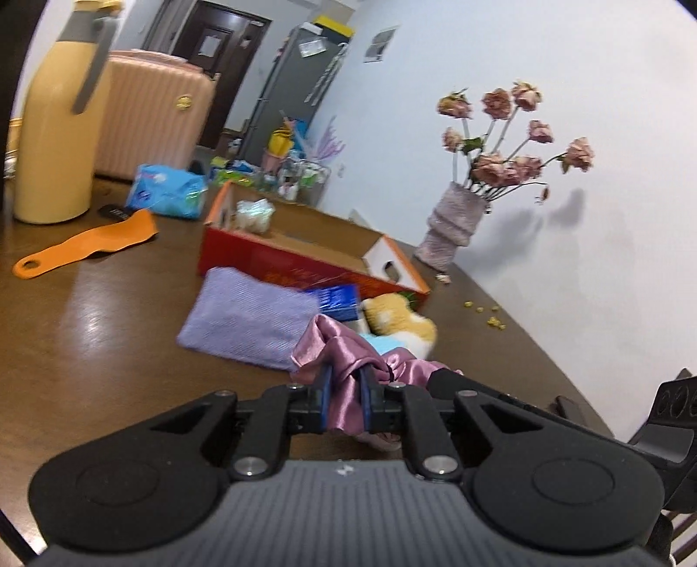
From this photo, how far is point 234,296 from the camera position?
0.304 meters

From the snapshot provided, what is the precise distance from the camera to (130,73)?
0.380 m

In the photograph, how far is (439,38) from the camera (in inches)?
53.03

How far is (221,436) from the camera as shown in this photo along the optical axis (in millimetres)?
73

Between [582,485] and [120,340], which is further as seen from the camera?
[120,340]

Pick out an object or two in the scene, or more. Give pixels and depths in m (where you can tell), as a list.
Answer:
- yellow thermos (56, 118)
- folded purple cloth (248, 318): 0.302 m
- open red cardboard box (305, 262): 0.408 m
- pink satin bow (336, 348)
- small blue carton (337, 301): 0.390 m
- yellow-and-white plush (401, 321): 0.414 m

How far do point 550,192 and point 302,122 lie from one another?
8.299 ft

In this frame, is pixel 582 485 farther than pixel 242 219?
No

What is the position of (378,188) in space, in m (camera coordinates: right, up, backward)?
(0.164, 0.533, -1.640)

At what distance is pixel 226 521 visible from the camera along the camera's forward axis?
4.2 cm

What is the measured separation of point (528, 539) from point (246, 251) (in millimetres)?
387

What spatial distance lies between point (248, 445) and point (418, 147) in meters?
1.555

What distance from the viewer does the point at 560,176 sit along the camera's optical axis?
0.764 metres

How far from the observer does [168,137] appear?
19.05 inches

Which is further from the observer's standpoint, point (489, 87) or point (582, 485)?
point (489, 87)

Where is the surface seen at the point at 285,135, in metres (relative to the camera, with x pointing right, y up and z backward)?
(-0.533, 1.347, -2.578)

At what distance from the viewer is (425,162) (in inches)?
52.89

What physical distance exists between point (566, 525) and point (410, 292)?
17.41 inches
